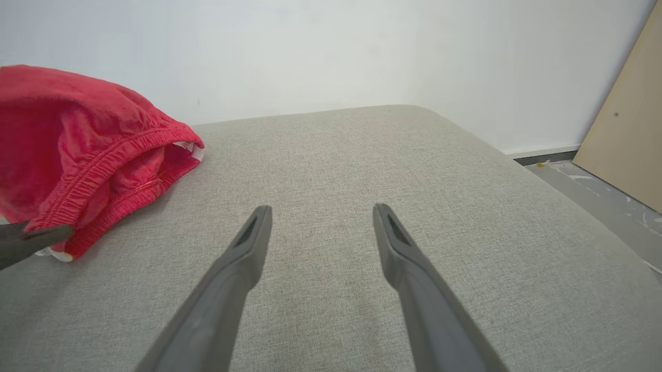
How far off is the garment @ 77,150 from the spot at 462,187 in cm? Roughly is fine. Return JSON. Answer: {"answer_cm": 36}
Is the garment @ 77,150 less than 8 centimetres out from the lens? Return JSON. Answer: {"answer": false}
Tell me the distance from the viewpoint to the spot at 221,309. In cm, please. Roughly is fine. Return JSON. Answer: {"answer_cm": 7}
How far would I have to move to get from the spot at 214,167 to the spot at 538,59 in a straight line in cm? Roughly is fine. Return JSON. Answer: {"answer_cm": 91}
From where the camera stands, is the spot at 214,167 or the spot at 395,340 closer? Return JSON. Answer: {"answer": "spot at 395,340"}
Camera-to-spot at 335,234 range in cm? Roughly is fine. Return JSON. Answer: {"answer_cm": 22}
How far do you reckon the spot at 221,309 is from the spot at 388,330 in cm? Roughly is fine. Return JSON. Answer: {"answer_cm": 13}
